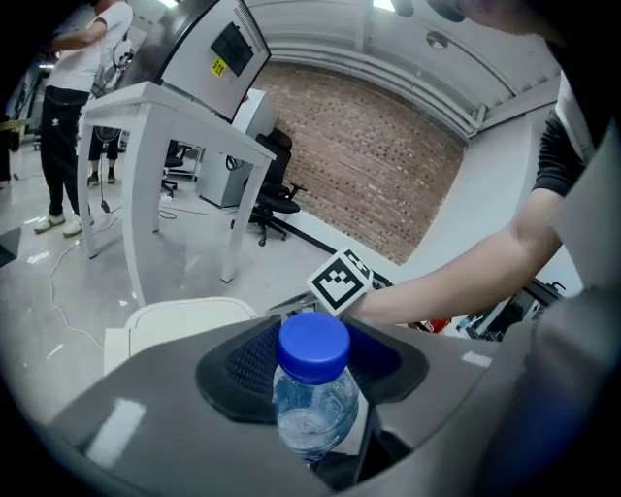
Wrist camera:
Prompt: What is the true 3D distance from the spot at pixel (381, 256) to the spot at pixel (355, 122)?
1. 1.90 m
2. 4.15 m
Response: 1. 1.90 m

Prompt: the spot at pixel (265, 292) vs the spot at pixel (381, 256), which is further away
1. the spot at pixel (265, 292)
2. the spot at pixel (381, 256)
Response: 2. the spot at pixel (381, 256)

Prompt: The spot at pixel (294, 230) is less than 1.2 m from camera, true?
1. No
2. Yes
Response: 1. No

Prompt: How far away does the spot at pixel (355, 122) sit from the point where this was shot?
1. 0.25 m
2. 1.56 m
3. 0.46 m
4. 0.85 m
Response: 2. 1.56 m

Prompt: Measure the straight-line distance from the spot at pixel (294, 230) to the spot at pixel (368, 178).
1. 0.61 m
2. 1.25 m
Response: 2. 1.25 m

